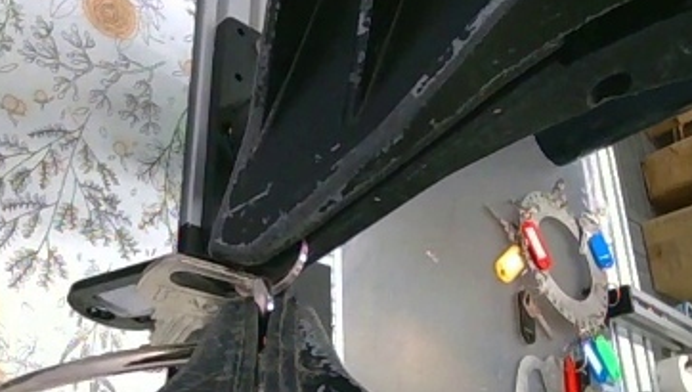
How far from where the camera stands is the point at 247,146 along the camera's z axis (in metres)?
0.166

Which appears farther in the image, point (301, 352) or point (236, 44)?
point (236, 44)

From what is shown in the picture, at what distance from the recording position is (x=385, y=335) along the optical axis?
0.588 meters

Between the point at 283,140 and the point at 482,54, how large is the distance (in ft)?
0.139

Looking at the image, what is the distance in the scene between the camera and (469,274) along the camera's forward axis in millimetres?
692

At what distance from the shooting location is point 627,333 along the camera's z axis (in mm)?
857

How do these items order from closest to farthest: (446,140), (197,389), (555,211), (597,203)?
(197,389) → (446,140) → (555,211) → (597,203)

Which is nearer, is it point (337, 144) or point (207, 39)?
point (337, 144)

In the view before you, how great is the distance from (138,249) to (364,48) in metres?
0.336

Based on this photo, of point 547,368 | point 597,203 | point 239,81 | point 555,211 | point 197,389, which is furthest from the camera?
point 597,203

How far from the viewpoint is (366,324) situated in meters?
0.577

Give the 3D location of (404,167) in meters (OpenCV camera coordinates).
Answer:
(0.011, -0.005, 0.156)

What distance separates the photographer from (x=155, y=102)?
51.7 cm

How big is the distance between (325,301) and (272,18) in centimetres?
40.0

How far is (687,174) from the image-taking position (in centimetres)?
324.7

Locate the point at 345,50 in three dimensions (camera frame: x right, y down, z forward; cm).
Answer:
(-0.1, -2.9, 16.6)

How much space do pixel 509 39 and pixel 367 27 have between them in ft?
0.092

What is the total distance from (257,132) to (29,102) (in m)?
0.325

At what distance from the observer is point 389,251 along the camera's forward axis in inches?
24.68

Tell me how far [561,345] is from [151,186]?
1.418 feet

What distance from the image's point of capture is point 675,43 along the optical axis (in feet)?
0.504

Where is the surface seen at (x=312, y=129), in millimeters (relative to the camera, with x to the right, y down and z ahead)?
(-7, -13, 160)

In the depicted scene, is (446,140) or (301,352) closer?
(301,352)
